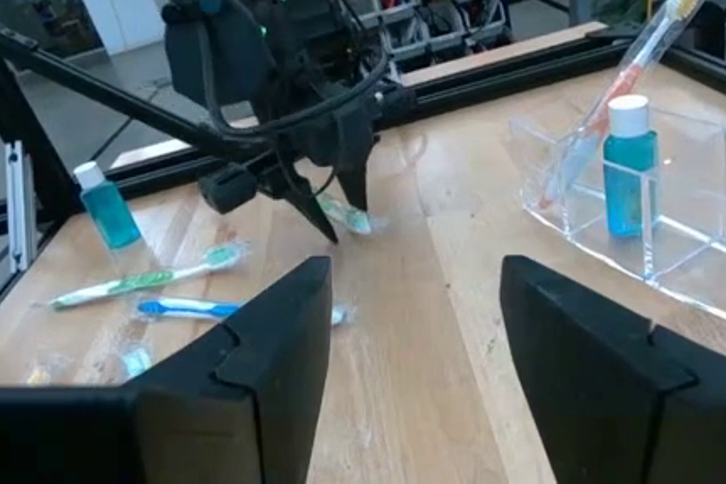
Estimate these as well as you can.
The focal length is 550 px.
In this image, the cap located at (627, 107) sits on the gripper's right.
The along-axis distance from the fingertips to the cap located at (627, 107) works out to 23.0cm.
